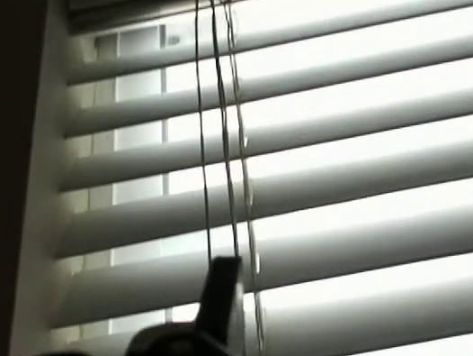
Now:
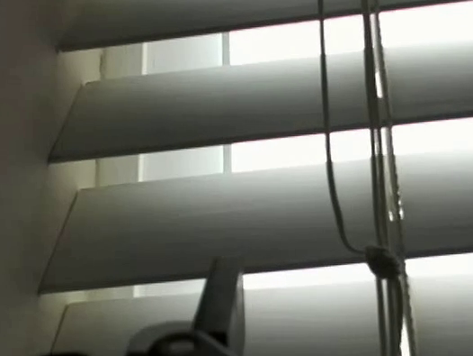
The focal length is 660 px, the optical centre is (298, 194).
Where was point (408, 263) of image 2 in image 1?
out of view
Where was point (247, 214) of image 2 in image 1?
out of view
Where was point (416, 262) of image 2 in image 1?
out of view
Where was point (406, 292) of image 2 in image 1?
out of view
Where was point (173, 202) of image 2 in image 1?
out of view
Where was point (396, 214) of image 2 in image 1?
out of view
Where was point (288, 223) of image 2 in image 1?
out of view
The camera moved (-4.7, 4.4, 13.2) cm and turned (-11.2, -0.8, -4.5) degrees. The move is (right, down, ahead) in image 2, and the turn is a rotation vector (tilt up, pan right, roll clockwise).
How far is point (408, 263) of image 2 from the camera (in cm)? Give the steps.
In image 1: out of view, so can't triangulate
Depth ~ 20.9 cm
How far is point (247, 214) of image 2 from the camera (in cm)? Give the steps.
In image 1: out of view, so can't triangulate
Depth ~ 21.7 cm
